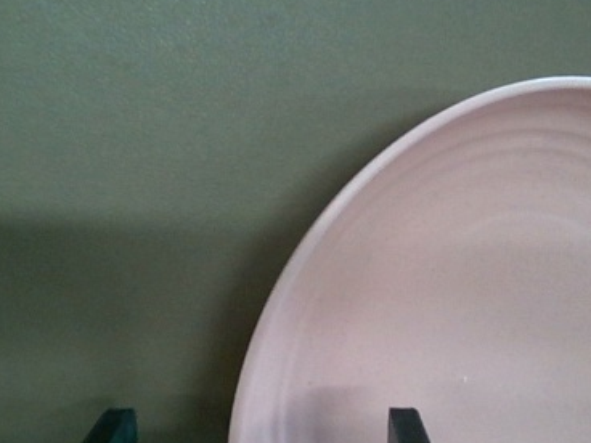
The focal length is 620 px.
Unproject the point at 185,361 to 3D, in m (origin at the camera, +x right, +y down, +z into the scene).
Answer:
(-0.030, 0.038, 0.169)

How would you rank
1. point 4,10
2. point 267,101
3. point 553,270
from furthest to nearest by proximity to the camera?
point 553,270, point 267,101, point 4,10

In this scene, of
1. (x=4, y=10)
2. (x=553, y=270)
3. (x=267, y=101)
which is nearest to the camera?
(x=4, y=10)

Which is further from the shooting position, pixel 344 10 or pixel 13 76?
pixel 344 10

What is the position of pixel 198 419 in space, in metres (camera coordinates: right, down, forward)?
(-0.027, 0.054, 0.172)

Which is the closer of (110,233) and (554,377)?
(110,233)

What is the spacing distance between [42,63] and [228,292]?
7.5 cm

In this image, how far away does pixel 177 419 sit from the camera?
6.70 inches

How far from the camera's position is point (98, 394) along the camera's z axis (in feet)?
0.533

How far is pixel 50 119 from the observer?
150 millimetres

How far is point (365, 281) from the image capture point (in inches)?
7.06

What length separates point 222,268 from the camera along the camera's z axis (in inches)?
6.63

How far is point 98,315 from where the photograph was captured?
0.524 feet

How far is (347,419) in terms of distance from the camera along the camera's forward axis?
0.603 feet

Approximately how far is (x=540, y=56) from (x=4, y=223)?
16.1cm

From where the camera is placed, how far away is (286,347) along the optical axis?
0.556ft

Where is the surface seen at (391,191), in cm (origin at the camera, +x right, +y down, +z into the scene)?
(2.6, -0.8, 17.1)

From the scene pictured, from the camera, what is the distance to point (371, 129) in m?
0.177

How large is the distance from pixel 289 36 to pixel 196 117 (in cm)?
3.4

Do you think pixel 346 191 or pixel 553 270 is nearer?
pixel 346 191

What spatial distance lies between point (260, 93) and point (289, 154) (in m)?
0.018

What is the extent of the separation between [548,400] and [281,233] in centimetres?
10.9

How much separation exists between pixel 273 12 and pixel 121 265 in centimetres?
7.7
